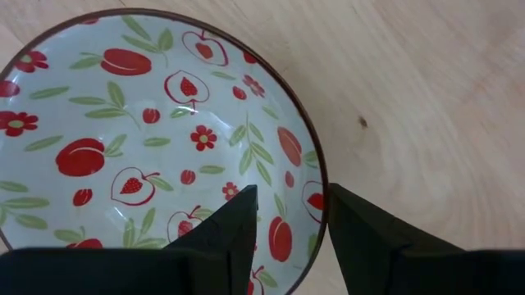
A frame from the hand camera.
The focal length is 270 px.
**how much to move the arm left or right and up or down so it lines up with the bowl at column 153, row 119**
Shift it 65 mm to the left and 23 mm up.

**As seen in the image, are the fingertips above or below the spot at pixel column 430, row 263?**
In the image, the fingertips are above the spot at pixel column 430, row 263.

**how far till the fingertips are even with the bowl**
The bowl is 34 mm ahead.

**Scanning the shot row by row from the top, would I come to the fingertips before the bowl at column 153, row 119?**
No.

